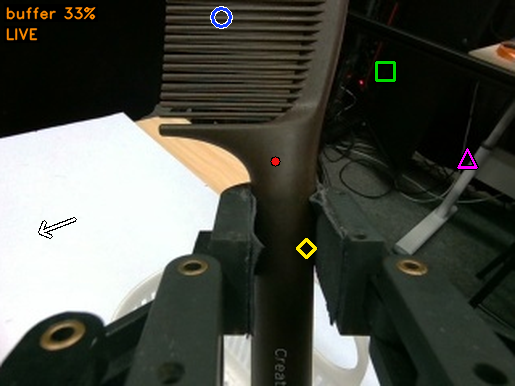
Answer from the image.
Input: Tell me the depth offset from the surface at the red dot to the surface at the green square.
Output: 166.0 centimeters.
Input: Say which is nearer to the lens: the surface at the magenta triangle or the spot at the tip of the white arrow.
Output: The spot at the tip of the white arrow.
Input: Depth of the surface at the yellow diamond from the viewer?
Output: 8.8 centimeters.
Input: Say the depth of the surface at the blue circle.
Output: 8.0 centimeters.
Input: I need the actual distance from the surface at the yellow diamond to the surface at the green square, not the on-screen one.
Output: 187.3 centimeters.
